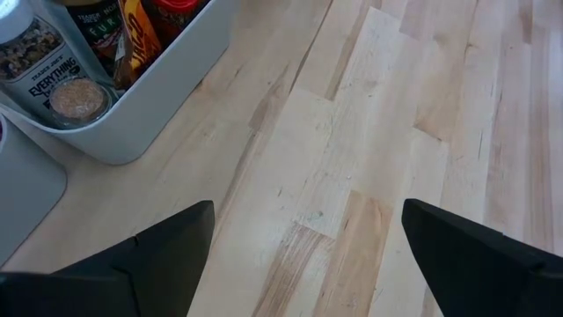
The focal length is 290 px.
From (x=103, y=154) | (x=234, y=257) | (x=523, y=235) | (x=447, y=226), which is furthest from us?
(x=523, y=235)

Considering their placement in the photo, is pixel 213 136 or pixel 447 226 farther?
pixel 213 136

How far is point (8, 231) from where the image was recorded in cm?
18.0

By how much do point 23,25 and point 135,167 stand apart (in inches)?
4.55

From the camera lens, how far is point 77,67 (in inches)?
7.60

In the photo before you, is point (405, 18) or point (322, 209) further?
point (405, 18)

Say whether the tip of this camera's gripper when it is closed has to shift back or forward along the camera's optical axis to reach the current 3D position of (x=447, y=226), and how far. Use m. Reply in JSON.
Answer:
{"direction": "back", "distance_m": 0.028}

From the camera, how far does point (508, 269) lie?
0.205 feet

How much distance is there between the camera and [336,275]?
0.23 meters

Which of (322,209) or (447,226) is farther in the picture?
(322,209)

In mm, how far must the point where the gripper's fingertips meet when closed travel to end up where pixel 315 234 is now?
140

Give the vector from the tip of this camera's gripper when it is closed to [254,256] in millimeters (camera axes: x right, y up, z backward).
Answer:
(-34, -57, -118)

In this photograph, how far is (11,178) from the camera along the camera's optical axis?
16.0 cm

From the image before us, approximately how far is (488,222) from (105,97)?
34.4cm

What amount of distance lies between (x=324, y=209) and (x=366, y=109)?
11.6 cm

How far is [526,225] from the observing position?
0.916 ft

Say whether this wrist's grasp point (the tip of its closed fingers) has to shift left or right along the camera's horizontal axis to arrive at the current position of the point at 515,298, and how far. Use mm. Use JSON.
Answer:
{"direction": "right", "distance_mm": 40}

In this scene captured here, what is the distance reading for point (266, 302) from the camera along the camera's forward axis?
8.57 inches

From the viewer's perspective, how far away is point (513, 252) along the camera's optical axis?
0.07 metres

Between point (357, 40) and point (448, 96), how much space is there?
0.396ft

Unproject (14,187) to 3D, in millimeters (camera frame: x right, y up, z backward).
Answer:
(-159, -16, -166)

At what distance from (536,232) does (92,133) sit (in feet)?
1.27

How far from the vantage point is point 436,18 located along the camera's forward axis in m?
0.36

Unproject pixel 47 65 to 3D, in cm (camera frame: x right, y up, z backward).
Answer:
(-14.6, 5.9, -17.4)

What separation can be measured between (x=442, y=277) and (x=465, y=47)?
372 millimetres

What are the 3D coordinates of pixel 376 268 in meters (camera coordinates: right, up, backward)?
(0.078, -0.091, -0.241)

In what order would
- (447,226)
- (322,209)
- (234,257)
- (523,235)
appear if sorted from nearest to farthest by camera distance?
(447,226)
(234,257)
(322,209)
(523,235)
